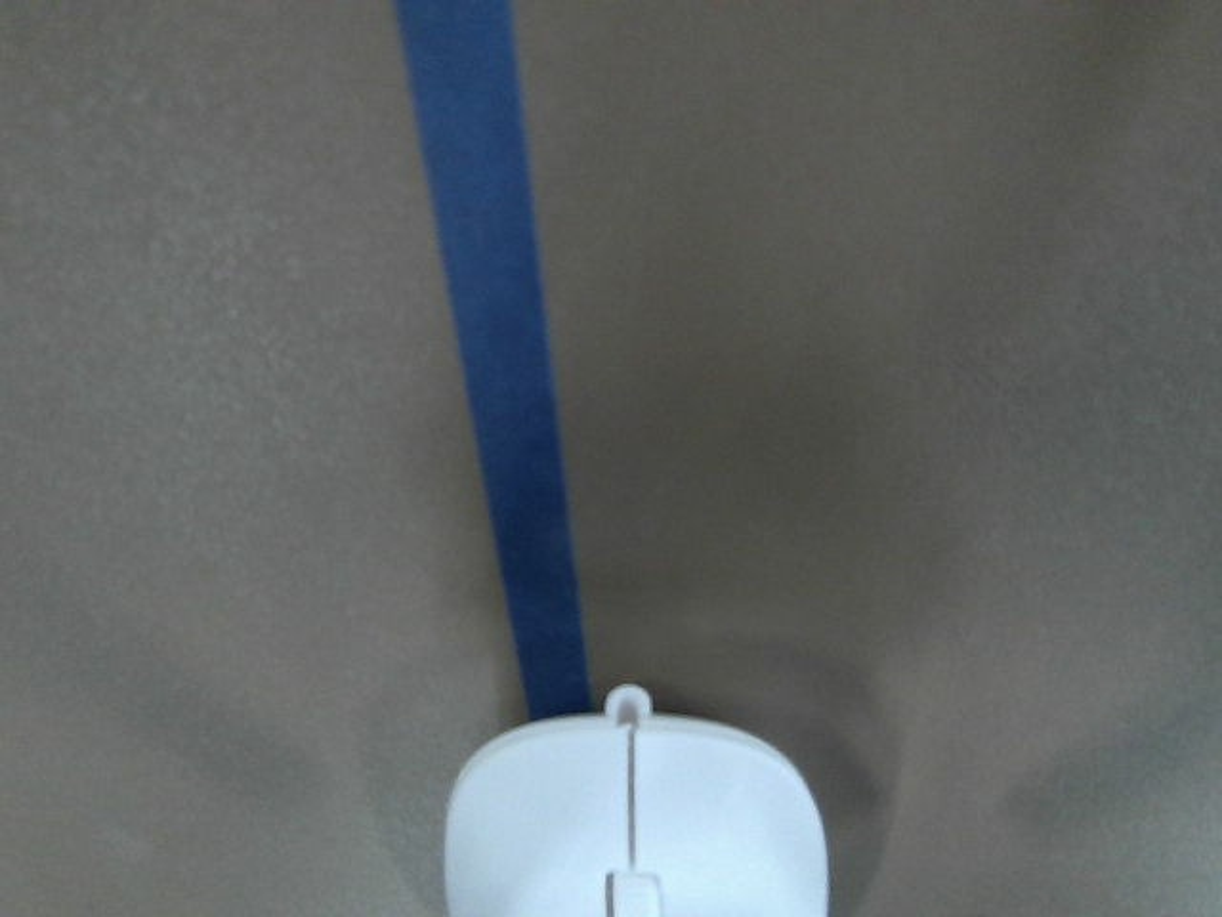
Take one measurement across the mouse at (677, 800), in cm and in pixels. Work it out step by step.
Real size ~ 5.2 cm
Endpoints: (449, 800), (814, 800)
Size in the image = 814 - 449 = 365 px
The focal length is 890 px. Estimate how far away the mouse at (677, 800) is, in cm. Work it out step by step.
Depth = focal length * real size / size in the image = 890 * 5.2 / 365 = 12.7 cm
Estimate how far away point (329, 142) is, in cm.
8.4
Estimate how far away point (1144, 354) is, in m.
0.093
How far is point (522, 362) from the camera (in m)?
0.098
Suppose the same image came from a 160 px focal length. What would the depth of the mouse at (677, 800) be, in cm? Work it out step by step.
Depth = focal length * real size / size in the image = 160 * 5.2 / 365 = 2.3 cm
